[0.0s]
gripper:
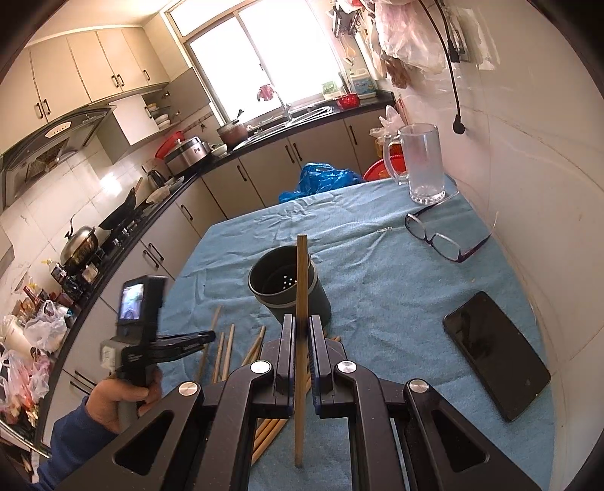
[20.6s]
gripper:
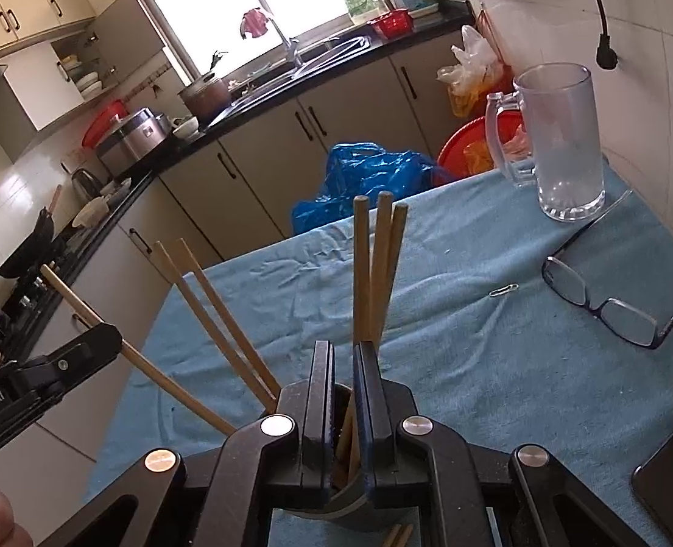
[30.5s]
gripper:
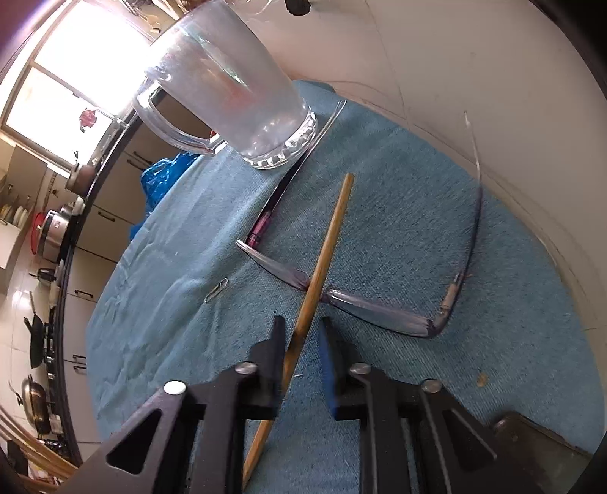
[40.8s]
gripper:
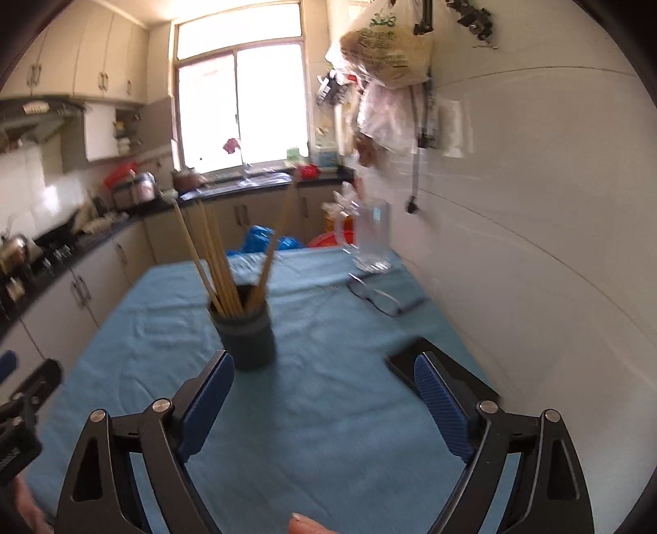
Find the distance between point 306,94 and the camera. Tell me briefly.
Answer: Roughly 1572 mm.
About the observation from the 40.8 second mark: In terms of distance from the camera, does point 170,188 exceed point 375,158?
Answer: yes
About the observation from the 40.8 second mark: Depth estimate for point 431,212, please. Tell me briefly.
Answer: That's 635 mm.
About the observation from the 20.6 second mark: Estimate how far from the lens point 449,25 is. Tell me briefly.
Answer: 1028 mm.
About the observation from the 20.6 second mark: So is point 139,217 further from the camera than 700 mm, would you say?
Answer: yes
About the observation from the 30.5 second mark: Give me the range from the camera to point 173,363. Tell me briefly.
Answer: It's roughly 180 mm from the lens.
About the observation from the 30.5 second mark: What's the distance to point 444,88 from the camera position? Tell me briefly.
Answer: 177 mm or so.
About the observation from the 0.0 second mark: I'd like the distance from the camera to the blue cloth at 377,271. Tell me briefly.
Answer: Around 341 mm.
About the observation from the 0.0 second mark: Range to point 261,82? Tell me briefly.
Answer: The depth is 1525 mm.
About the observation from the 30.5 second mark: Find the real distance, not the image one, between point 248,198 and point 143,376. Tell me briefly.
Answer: Straight line: 232 mm.
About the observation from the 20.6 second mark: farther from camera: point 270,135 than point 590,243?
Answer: yes
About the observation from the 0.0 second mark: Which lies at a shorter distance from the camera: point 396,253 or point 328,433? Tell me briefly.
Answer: Closer: point 328,433
